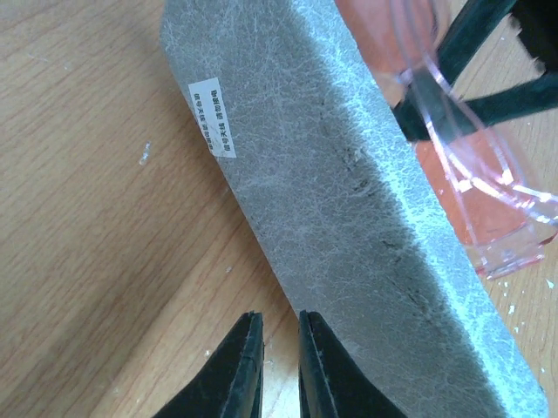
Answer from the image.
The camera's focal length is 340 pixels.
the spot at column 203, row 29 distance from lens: 9.8 cm
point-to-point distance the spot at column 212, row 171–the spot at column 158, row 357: 7.6 cm
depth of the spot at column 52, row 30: 13.3 cm
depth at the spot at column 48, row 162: 12.2 cm
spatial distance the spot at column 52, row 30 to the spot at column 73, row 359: 12.4 cm
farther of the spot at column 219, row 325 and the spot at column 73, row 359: The spot at column 219, row 325
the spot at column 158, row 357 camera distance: 12.3 cm
